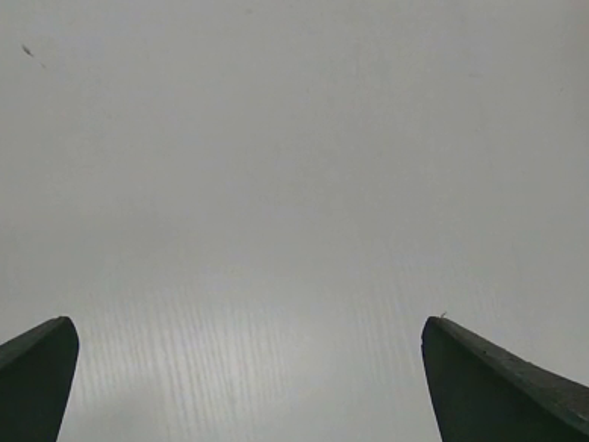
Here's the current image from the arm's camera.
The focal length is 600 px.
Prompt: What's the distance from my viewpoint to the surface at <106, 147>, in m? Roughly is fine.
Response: 0.31m.

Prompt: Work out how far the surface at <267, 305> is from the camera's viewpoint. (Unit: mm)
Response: 324mm.

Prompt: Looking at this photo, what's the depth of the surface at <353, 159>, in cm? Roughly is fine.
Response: 37cm.

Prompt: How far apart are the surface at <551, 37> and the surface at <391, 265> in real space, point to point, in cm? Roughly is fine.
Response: 25cm.

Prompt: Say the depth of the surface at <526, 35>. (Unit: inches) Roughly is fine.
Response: 19in.

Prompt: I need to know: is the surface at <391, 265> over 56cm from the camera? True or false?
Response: False.

